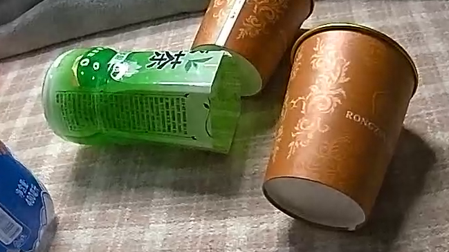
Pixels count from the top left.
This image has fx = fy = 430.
The estimate for the length of the green bottle located at (101, 95) is 12.2 cm.
Looking through the camera, the green bottle located at (101, 95) is about 24.8 cm away.
The green bottle located at (101, 95) is approximately 5.3 cm in width.
